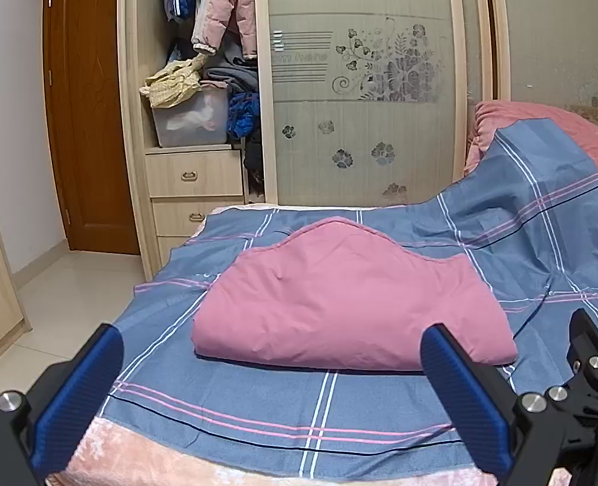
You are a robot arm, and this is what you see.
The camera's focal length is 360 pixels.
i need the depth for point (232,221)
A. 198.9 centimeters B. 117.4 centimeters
B
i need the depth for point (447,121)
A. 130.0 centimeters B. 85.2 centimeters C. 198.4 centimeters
A
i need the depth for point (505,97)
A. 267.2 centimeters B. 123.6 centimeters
B
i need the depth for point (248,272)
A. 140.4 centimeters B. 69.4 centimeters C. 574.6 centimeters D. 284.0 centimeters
B
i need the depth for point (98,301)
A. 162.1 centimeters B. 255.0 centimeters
A
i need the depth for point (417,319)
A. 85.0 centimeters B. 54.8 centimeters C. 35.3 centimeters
B
